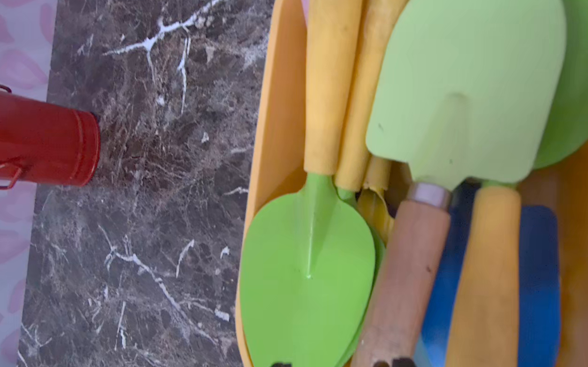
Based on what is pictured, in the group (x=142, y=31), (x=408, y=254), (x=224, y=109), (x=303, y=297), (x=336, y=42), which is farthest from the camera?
(x=142, y=31)

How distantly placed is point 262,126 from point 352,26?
0.067 meters

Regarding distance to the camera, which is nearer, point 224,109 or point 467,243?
point 467,243

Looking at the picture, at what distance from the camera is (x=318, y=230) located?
16.8cm

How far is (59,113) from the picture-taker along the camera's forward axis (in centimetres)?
41.0

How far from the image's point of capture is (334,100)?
153 millimetres

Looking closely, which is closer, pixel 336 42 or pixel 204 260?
pixel 336 42

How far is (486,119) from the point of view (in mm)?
124

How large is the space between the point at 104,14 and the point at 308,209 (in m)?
0.426

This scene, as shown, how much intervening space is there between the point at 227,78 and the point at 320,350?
23.1cm

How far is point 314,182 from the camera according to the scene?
16.2 cm

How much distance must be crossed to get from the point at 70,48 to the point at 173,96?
0.258 m

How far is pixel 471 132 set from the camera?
127mm

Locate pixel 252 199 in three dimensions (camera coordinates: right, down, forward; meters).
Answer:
(-0.022, 0.009, 0.179)

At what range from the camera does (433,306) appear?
0.137m

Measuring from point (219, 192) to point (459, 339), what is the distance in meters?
0.230

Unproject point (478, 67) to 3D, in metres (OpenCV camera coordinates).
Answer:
(0.078, -0.046, 0.127)

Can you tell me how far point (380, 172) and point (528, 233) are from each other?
7.6cm

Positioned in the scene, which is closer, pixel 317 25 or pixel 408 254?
pixel 408 254

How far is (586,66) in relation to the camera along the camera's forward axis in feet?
0.373

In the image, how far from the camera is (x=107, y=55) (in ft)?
1.424

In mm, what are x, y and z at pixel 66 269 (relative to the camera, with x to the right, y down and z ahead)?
(-301, 109, 461)

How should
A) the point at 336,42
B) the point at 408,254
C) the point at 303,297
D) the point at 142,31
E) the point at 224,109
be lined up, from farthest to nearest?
the point at 142,31 → the point at 224,109 → the point at 303,297 → the point at 336,42 → the point at 408,254
